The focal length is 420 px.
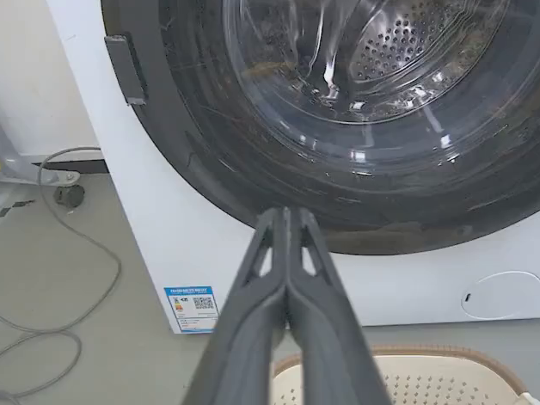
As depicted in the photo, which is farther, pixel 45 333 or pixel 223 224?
pixel 45 333

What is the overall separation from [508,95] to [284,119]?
9.28 inches

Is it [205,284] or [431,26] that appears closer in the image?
[431,26]

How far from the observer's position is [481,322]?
2.179 ft

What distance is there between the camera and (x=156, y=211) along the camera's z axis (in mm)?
521

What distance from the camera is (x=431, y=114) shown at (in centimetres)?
46.1

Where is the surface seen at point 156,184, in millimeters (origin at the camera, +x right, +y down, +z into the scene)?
(-131, -21, 495)

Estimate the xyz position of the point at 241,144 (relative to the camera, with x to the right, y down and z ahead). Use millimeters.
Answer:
(-30, -59, 432)

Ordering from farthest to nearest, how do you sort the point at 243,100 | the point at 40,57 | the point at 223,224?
the point at 40,57 > the point at 223,224 > the point at 243,100

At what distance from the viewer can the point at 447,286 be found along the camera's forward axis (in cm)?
58.3

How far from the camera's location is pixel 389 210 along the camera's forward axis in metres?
0.454

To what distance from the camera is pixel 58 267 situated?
2.919 ft

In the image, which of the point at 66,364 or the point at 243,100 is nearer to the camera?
the point at 243,100

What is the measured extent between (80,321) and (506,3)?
2.608 ft

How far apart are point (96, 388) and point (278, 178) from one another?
470 mm

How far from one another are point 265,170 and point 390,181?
0.136m

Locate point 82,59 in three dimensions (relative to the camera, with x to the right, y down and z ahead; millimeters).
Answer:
(-177, -135, 404)

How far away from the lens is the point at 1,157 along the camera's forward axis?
105.3 cm

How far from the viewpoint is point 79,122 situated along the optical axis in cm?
106.1

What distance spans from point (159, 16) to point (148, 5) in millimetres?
12

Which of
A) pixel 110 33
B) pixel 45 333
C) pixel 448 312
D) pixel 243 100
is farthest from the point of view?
pixel 45 333

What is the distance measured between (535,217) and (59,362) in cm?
74.7

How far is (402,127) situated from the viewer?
47.2cm
